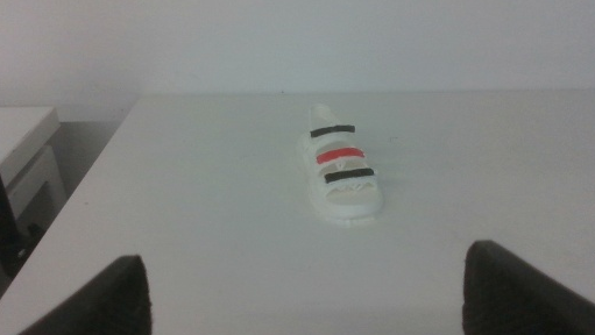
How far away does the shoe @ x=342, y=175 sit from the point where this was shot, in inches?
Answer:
16.9 in
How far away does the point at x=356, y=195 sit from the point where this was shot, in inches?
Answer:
17.1 in
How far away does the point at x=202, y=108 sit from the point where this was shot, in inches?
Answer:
25.2 in
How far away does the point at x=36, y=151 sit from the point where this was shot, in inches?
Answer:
22.9 in
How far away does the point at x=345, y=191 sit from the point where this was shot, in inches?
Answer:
17.2 in
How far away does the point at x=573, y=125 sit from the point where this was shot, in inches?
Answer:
22.7 in
